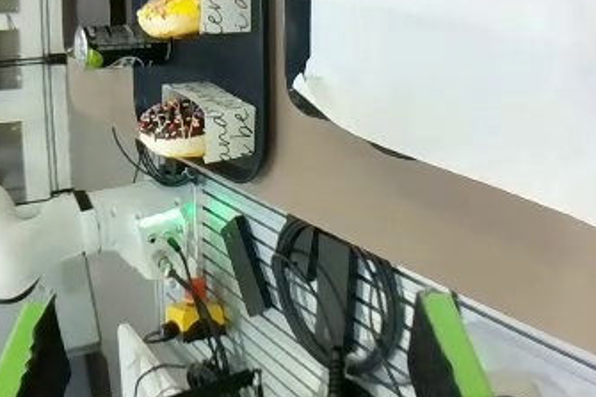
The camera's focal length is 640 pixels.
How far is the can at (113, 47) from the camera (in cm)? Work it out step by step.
Actual size ≈ 11.8 cm
Edges: (73, 47), (169, 47)
Size in pixels = 169 - 73 = 96 px
Depth = focal length · actual size / size in pixels = 640 · 11.8 / 96 = 78.7 cm
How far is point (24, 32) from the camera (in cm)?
443.4
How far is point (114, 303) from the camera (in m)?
4.23
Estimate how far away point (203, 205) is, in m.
1.09
